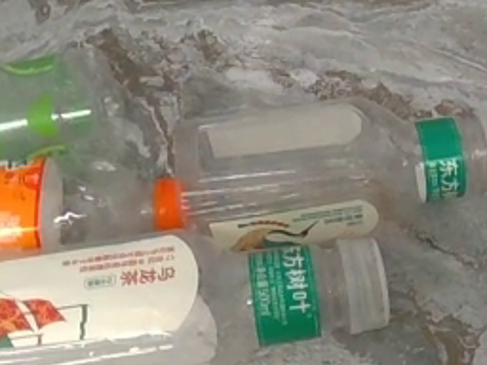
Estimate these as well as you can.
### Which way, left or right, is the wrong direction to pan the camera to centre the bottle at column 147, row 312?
Right.

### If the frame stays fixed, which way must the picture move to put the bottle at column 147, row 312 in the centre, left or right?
Right.

